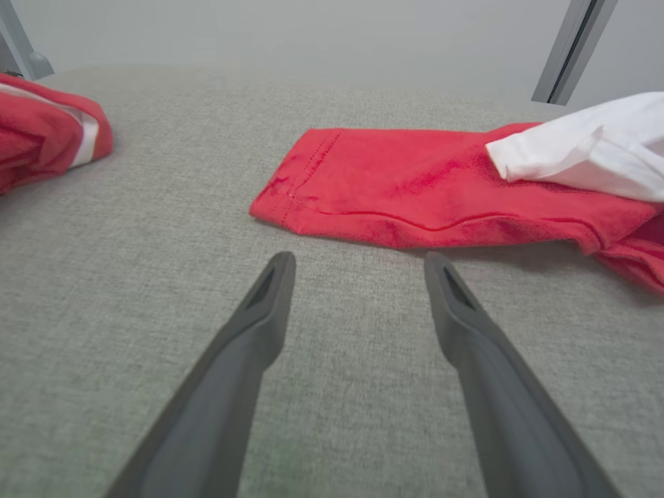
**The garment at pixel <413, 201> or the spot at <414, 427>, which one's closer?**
The spot at <414, 427>.

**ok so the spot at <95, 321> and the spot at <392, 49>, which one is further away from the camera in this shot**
The spot at <392, 49>.

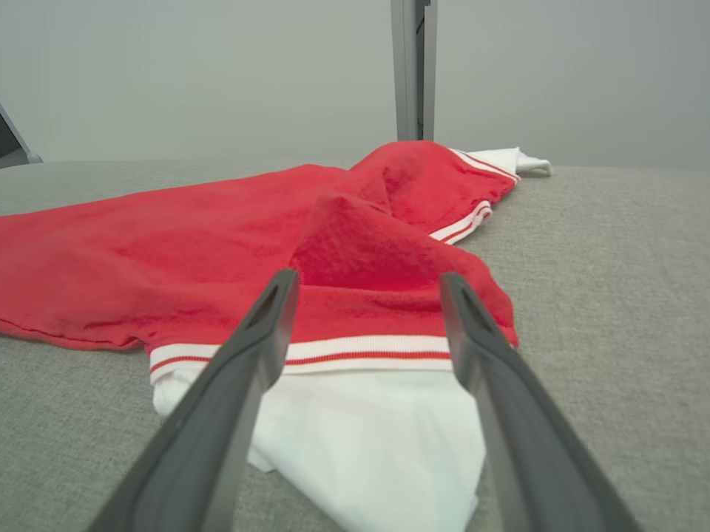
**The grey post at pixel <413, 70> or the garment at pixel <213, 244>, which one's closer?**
The garment.

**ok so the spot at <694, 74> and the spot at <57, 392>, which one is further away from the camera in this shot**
The spot at <694, 74>.

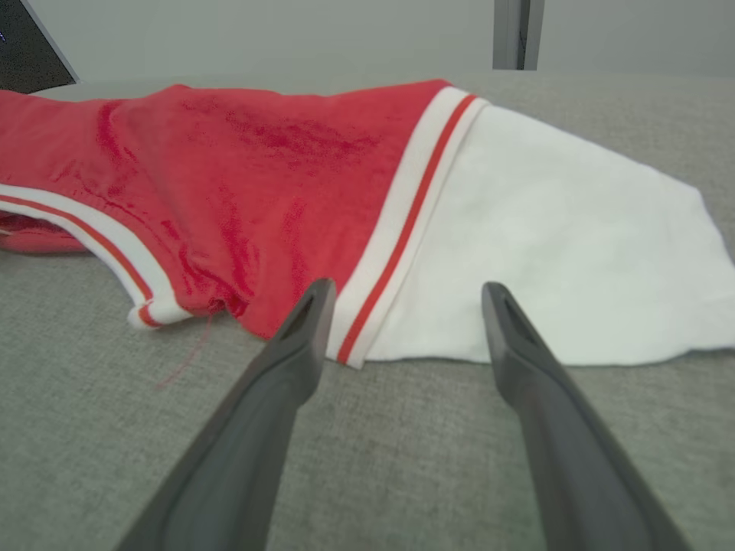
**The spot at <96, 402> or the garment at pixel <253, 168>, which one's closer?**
The spot at <96, 402>.

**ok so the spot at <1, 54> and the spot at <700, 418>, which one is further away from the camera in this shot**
The spot at <1, 54>.

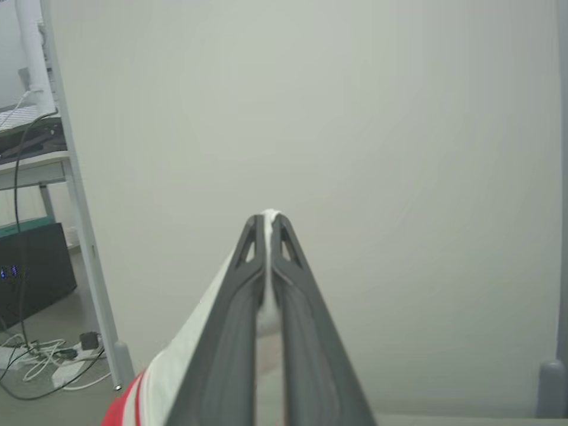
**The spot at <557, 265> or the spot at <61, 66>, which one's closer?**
The spot at <557, 265>.

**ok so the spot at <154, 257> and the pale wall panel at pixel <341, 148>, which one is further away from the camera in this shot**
The spot at <154, 257>.

